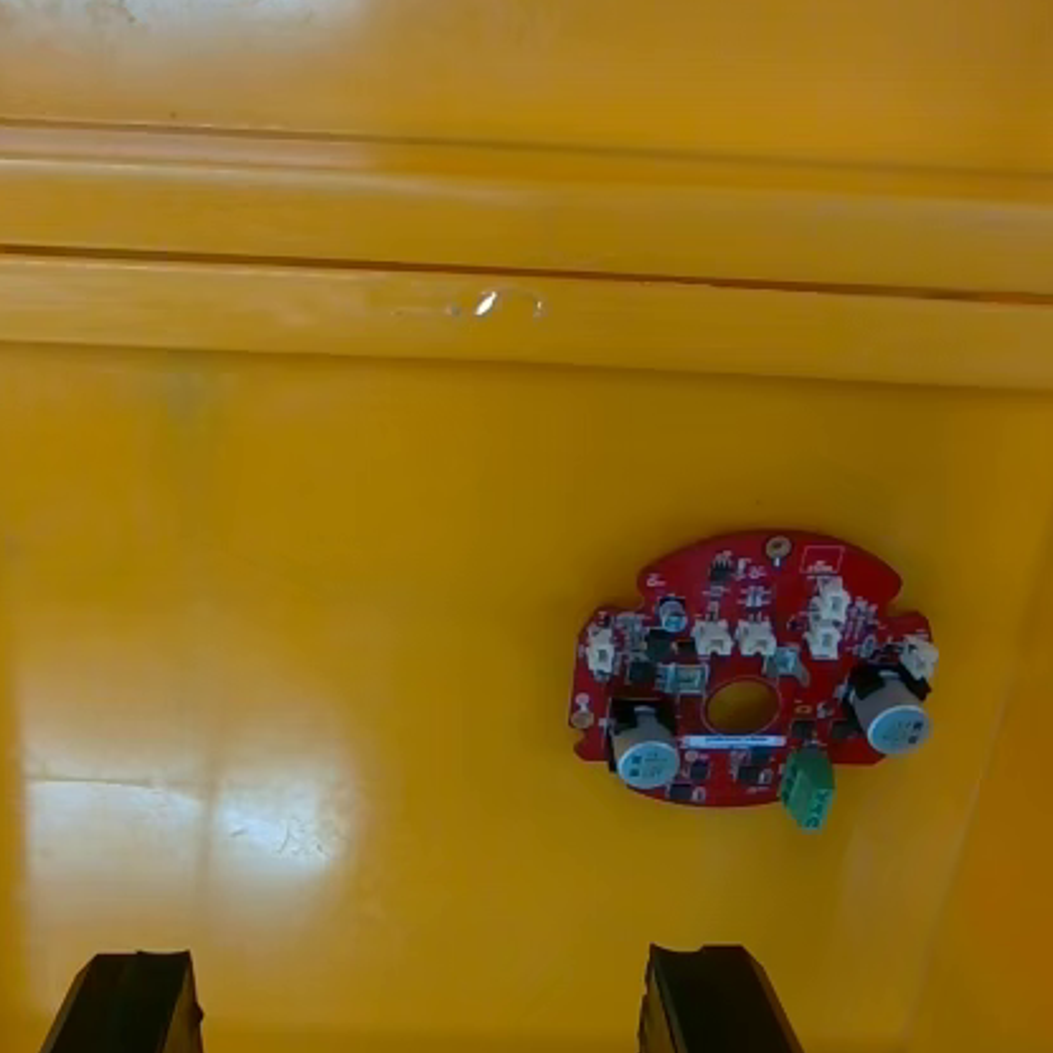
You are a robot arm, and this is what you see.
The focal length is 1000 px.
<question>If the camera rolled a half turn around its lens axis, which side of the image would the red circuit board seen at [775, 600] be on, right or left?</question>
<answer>Left.</answer>
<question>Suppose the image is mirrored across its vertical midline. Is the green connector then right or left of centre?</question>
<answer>Left.</answer>
